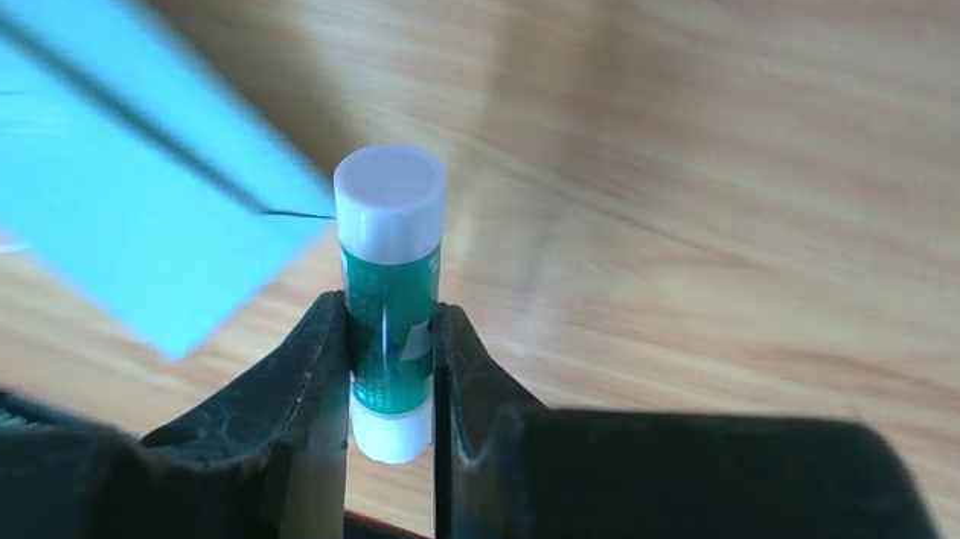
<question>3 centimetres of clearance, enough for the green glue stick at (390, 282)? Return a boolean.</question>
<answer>true</answer>
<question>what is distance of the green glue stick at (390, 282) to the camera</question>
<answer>The camera is 0.117 metres from the green glue stick at (390, 282).</answer>
